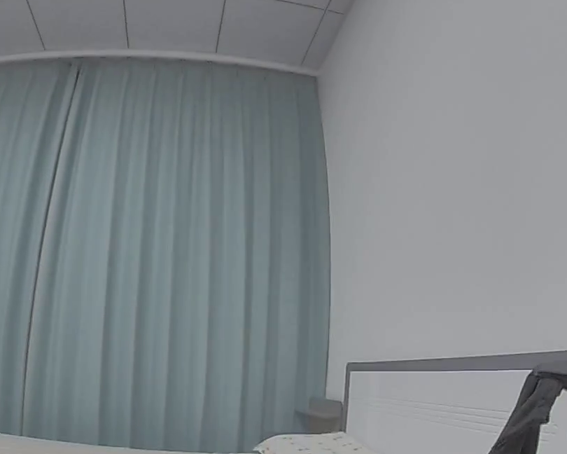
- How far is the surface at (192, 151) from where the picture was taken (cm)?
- 227.3 cm.
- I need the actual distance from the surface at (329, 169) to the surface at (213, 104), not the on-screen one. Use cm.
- I'd say 86.6 cm.
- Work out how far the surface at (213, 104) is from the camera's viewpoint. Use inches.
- It's about 97.2 in away.
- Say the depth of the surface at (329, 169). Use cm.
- I'd say 248.9 cm.
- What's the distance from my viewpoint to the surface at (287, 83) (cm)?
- The camera is 273.6 cm from the surface at (287, 83).
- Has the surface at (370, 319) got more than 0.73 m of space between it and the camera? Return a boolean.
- true
